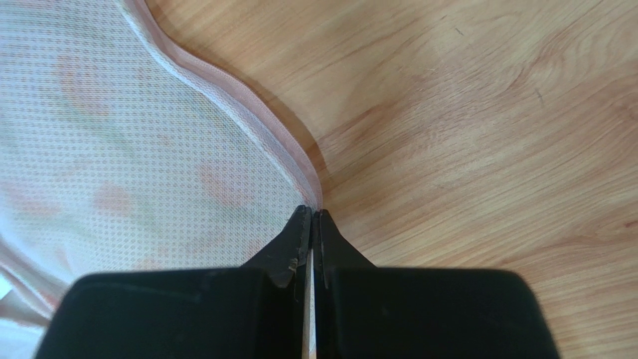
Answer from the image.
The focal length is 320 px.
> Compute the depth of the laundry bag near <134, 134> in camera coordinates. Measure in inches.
6.1 inches
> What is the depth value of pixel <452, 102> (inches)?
5.3 inches
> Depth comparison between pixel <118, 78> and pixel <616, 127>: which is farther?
pixel <118, 78>
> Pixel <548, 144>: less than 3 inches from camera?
nope
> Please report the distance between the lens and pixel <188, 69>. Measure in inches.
5.7 inches
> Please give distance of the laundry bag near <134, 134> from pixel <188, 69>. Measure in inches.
1.7 inches
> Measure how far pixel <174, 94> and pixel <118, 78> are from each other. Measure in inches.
1.1 inches
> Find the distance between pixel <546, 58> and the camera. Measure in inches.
4.8 inches
